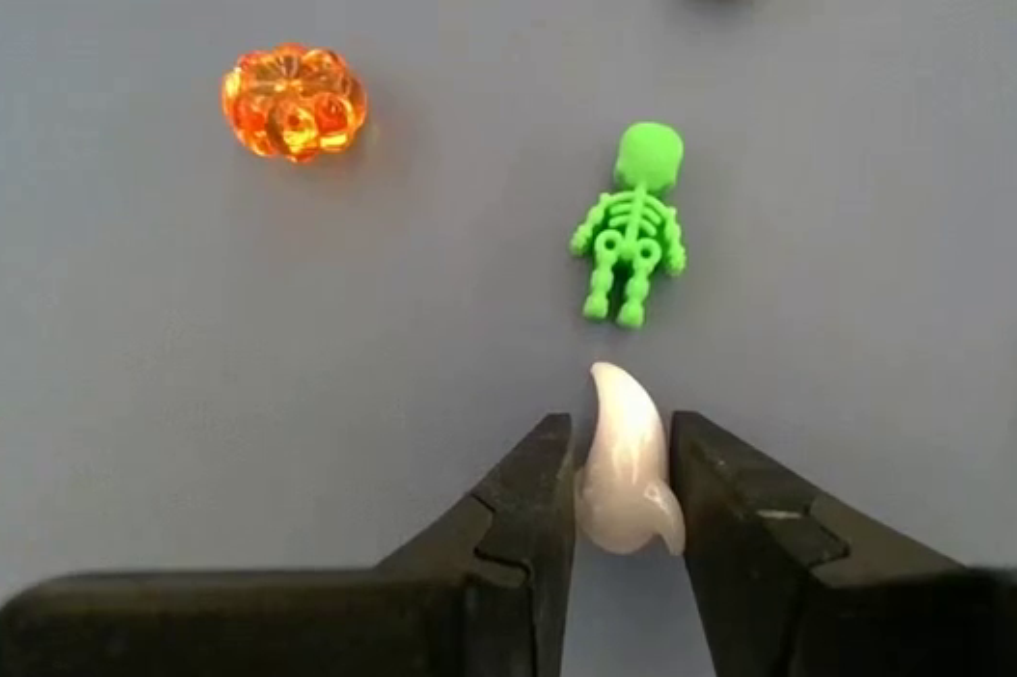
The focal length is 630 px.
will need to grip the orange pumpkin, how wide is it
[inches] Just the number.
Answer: 0.9
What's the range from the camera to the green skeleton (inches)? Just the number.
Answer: 4.2
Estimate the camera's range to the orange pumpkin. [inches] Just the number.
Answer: 4.1
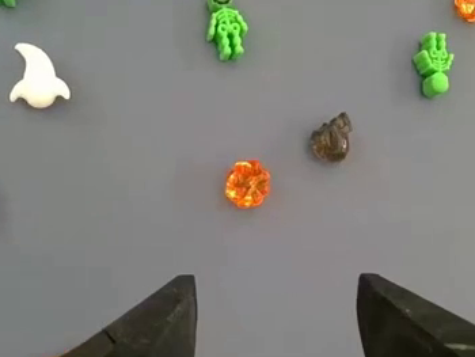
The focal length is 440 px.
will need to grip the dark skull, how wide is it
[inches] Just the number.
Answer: 0.8
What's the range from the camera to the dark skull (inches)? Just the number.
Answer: 8.8
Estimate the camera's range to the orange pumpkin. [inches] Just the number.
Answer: 8.4
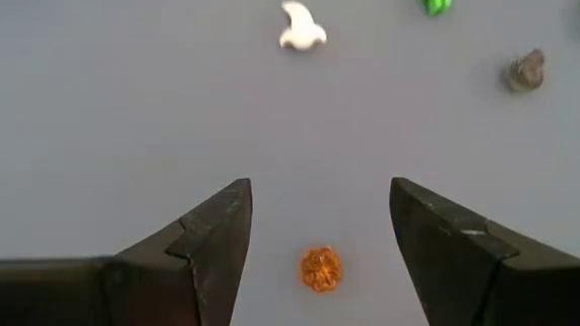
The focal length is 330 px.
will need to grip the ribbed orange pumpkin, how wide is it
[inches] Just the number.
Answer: 0.9
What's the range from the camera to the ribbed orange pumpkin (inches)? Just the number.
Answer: 6.7
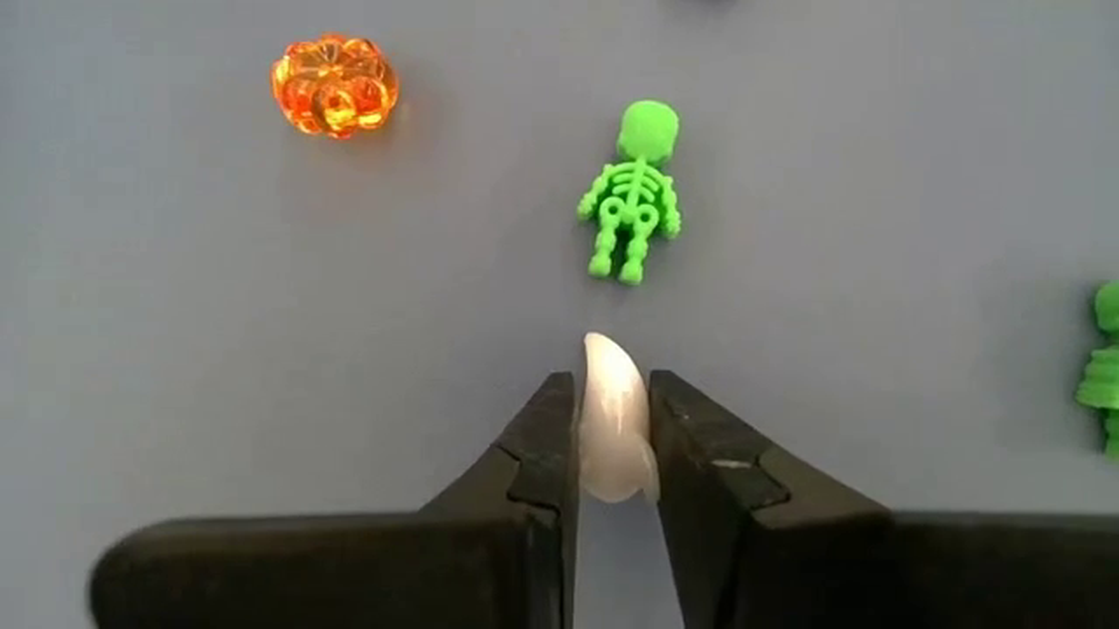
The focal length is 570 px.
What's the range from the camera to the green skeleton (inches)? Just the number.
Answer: 4.2
